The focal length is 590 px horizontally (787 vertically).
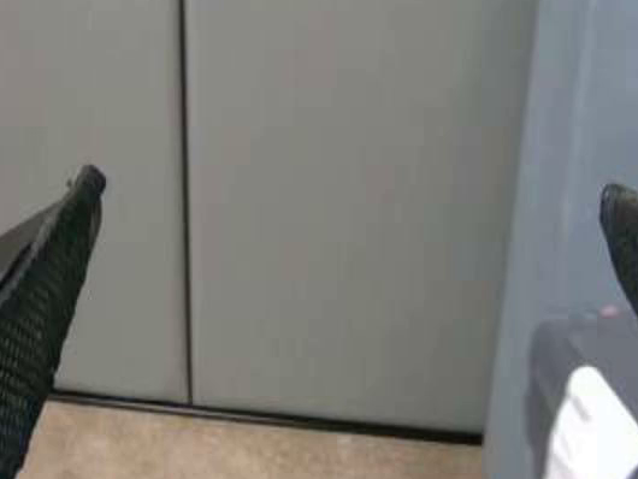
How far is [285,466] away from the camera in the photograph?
76.8 centimetres

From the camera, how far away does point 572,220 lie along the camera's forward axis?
53.1cm

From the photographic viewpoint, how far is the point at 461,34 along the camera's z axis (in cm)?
67.1

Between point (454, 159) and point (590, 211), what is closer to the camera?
point (590, 211)

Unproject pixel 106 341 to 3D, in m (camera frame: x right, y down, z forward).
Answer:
(-0.293, 0.105, 0.803)

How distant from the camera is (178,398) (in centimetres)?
82.5

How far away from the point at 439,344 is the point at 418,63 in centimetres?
28.3

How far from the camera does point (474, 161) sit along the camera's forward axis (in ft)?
2.338

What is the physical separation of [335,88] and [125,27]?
0.253 m

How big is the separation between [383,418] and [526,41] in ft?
1.363

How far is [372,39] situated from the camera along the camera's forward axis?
0.676 meters

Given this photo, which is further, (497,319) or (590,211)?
(497,319)

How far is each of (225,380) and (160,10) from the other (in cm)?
37.9

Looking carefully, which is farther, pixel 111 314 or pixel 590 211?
pixel 111 314

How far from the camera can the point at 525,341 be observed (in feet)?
2.034

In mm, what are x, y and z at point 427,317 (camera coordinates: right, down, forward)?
(141, 76, 775)

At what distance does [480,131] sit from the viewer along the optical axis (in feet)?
2.305
